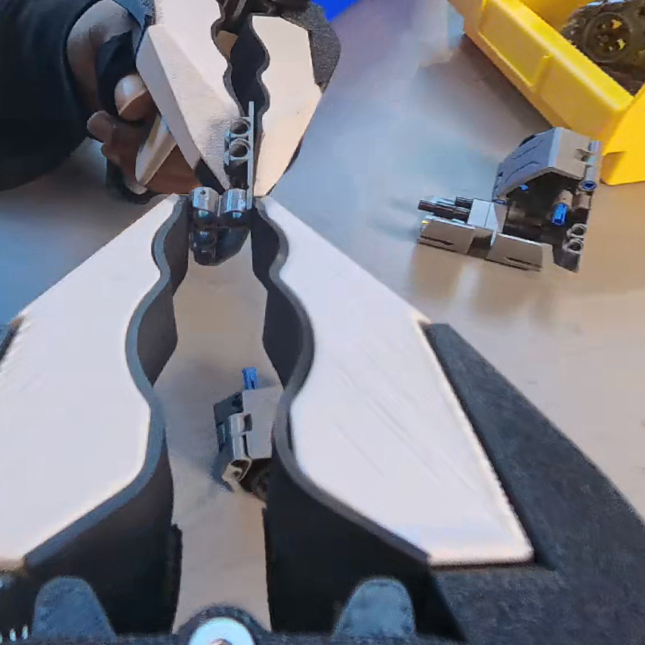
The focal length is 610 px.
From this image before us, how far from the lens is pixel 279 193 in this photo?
32.4 centimetres

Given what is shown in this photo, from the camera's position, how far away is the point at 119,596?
0.192m

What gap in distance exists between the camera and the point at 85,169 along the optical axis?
0.329m

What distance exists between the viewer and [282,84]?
0.189 meters

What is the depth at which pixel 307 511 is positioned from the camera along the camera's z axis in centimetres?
7.4

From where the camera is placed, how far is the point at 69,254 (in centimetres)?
28.4

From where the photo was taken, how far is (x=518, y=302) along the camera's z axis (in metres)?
0.287

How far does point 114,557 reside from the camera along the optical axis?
0.070 metres

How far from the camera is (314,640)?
56 mm
